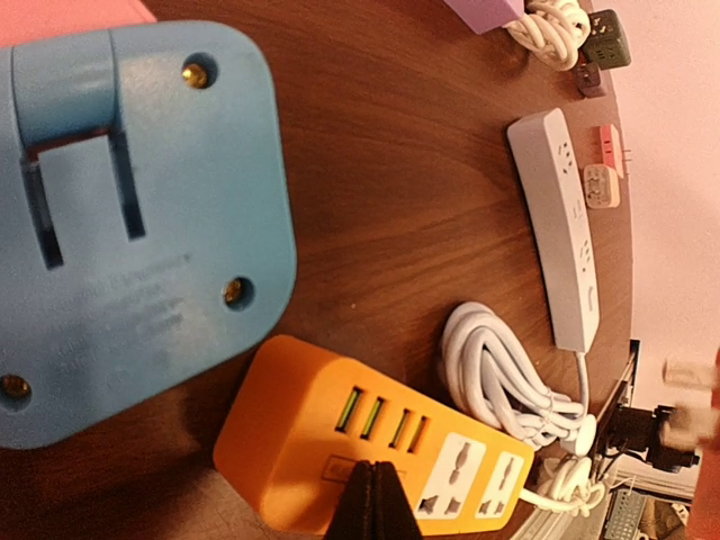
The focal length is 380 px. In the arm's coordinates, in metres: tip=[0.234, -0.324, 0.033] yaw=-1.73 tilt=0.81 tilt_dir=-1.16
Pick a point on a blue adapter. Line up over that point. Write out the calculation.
Blue adapter: pixel (135, 225)
Going straight down, the gripper lands at: (305, 435)
Gap right in the image ≈ -0.055 m
Gap up in the image ≈ 0.061 m
Image right, in the arm's axes = (cos(yaw), sin(yaw)) = (cos(-1.73), sin(-1.73)) = (-0.159, -0.987)
Image up, in the arm's axes = (-sin(yaw), cos(yaw)) = (0.987, -0.159)
Move = gap right × image right + gap up × image up = -0.055 × (-0.159, -0.987) + 0.061 × (0.987, -0.159) = (0.069, 0.045) m
Goal = tip + move = (0.234, -0.324) + (0.069, 0.045) = (0.303, -0.279) m
Length of the move = √(0.069² + 0.045²) = 0.082 m
Already lined up (within 0.02 m)? 0.082 ≥ 0.02, so no
